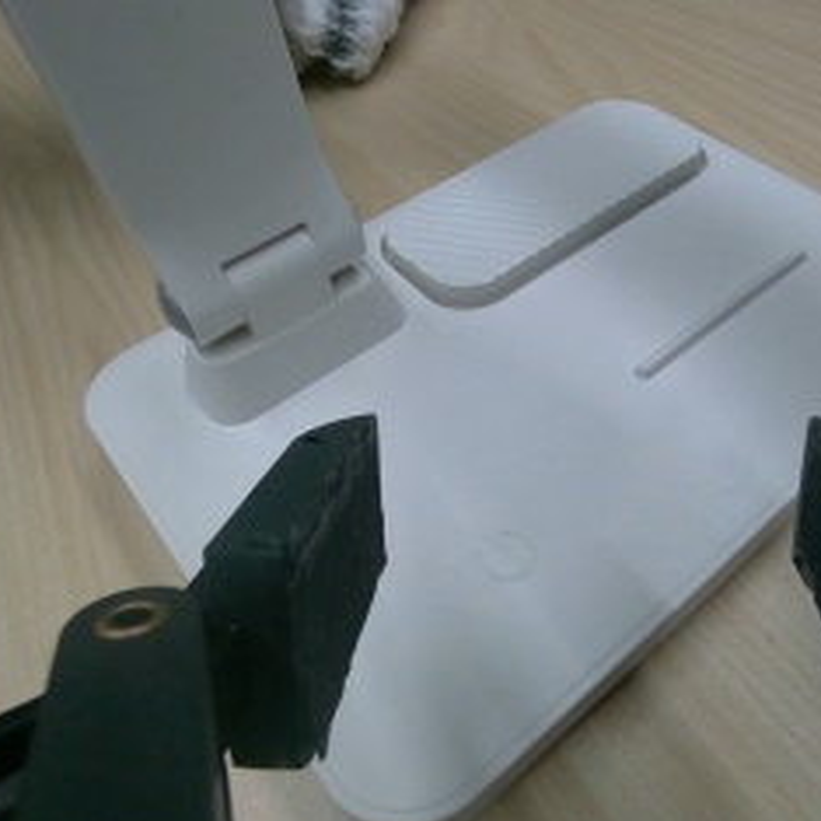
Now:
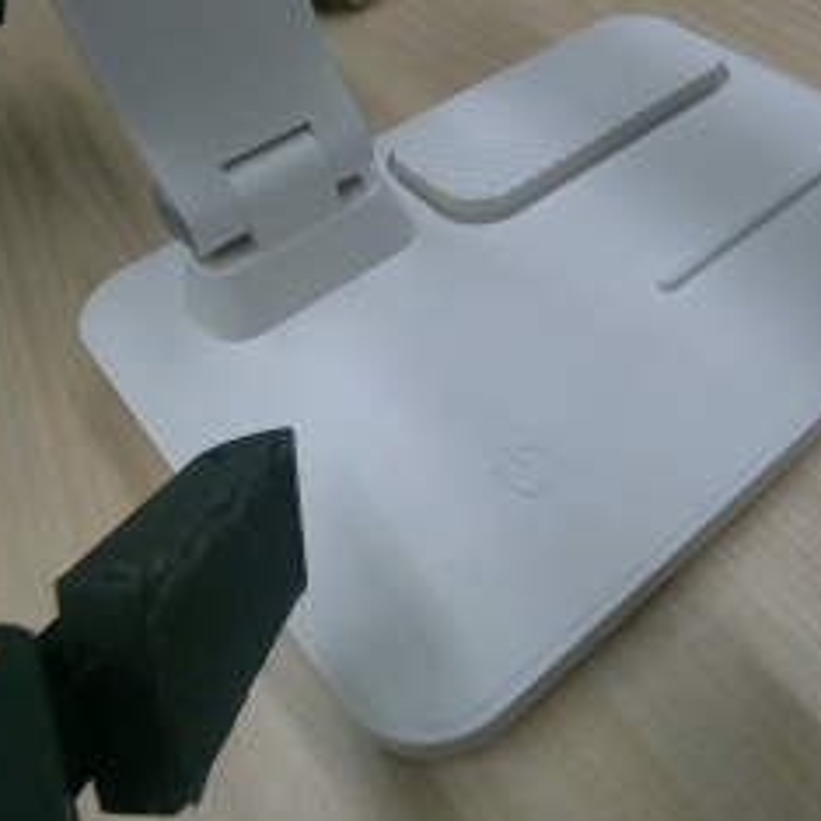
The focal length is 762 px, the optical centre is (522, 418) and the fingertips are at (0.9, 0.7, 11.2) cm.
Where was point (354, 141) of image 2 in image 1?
[347, 236]
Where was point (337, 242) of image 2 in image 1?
[330, 329]
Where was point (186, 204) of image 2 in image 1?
[187, 301]
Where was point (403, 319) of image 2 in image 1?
[392, 404]
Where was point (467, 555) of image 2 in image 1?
[449, 639]
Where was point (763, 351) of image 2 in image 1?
[733, 437]
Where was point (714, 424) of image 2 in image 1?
[685, 510]
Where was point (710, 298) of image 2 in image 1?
[684, 385]
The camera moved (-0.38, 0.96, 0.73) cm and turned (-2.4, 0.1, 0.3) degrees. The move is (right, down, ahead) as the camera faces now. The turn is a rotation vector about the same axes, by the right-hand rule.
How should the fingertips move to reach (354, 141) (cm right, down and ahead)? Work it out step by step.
Same point in image 1: (347, 236)
Lens distortion: small
With the camera's turn undone = (347, 236) rotated by (2.4, -0.1, -0.3) degrees = (343, 203)
Disparity in y = 203 - 141 = 62 px
Pixels from centre = 203 - 418 = -215 px
Depth = (focal length * move down - pixels from centre * move ahead) / disparity = (762 * 0.96 - (-215) * 0.73) / 62 = (731.52 - (-156.95)) / 62 = 888.47 / 62 = 14.3 cm
Right of the camera = (x - centre x) * depth / focal length = (354 - 522) * 14.3 / 762 = -3.2 cm
Down from the camera = (y - centre y) * depth / focal length = (141 - 418) * 14.3 / 762 = -5.2 cm
Offset = (right, down, depth) - fingertips = (-3.2, -5.2, 14.3) - (0.9, 0.7, 11.2) = (-4.1, -5.9, 3.1) cm
Between the fingers? no
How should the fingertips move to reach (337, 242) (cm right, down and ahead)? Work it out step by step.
Same point in image 1: (330, 329)
Lens distortion: small
With the camera's turn undone = (330, 329) rotated by (2.4, -0.1, -0.3) degrees = (327, 297)
Disparity in y = 297 - 242 = 55 px
Pixels from centre = 297 - 418 = -121 px
Depth = (focal length * move down - pixels from centre * move ahead) / disparity = (762 * 0.96 - (-121) * 0.73) / 55 = (731.52 - (-88.33)) / 55 = 819.85 / 55 = 14.9 cm
Right of the camera = (x - centre x) * depth / focal length = (337 - 522) * 14.9 / 762 = -3.6 cm
Down from the camera = (y - centre y) * depth / focal length = (242 - 418) * 14.9 / 762 = -3.4 cm
Offset = (right, down, depth) - fingertips = (-3.6, -3.4, 14.9) - (0.9, 0.7, 11.2) = (-4.5, -4.1, 3.7) cm
Between the fingers? no
